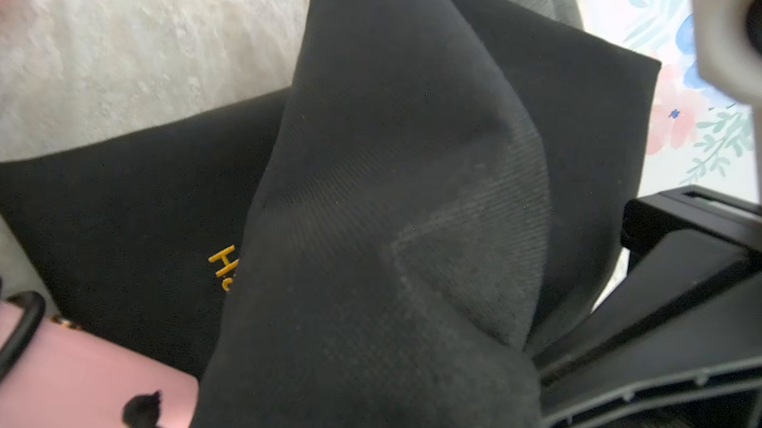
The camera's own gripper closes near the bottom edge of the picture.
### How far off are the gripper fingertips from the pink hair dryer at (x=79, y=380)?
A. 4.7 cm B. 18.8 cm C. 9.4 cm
C

